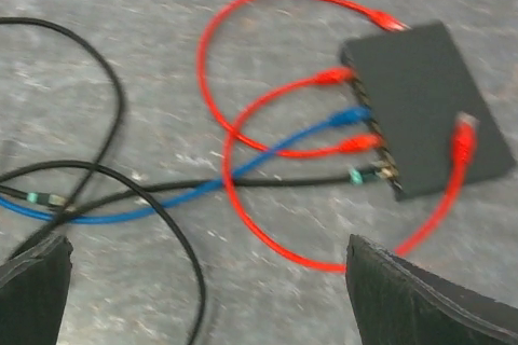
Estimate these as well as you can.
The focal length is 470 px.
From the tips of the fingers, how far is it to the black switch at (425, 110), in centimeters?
About 33 cm straight-line.

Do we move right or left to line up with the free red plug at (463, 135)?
I'd say right.

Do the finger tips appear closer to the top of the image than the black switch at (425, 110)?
No.

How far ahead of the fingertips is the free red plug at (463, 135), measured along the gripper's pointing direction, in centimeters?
It's 20 cm.

